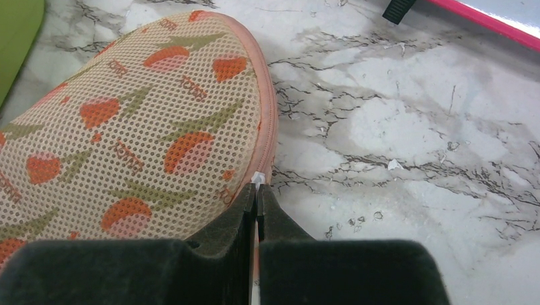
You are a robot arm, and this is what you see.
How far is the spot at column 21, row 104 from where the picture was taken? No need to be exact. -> The camera is 0.24 m from the spot at column 21, row 104.
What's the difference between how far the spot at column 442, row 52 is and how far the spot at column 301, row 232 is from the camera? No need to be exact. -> 0.13 m.
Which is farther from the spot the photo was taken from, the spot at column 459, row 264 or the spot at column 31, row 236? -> The spot at column 459, row 264 is farther.
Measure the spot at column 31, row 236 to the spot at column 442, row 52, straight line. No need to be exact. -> They're about 0.29 m apart.
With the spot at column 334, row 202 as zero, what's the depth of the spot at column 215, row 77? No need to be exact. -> That's about -0.04 m.
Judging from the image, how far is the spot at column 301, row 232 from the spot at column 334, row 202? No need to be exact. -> Straight line: 0.13 m.
